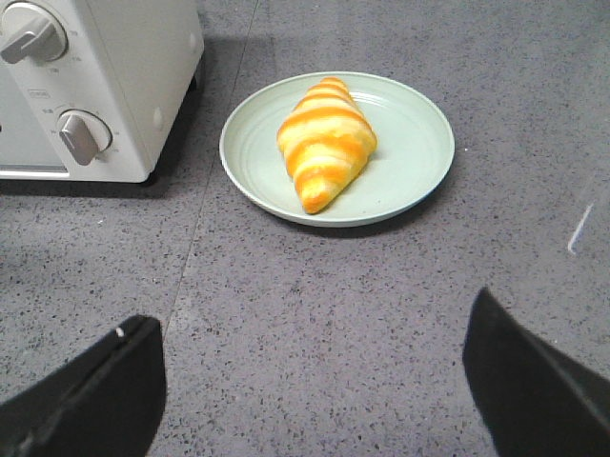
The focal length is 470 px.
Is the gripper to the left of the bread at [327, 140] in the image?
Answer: yes
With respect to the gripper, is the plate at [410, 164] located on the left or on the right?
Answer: It's right for the plate at [410, 164].
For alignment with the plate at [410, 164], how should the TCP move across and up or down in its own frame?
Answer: Move 88 millimetres to the right and 28 millimetres down.
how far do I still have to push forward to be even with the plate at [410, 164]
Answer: Around 296 millimetres to go.
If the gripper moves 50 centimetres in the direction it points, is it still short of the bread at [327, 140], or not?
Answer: no
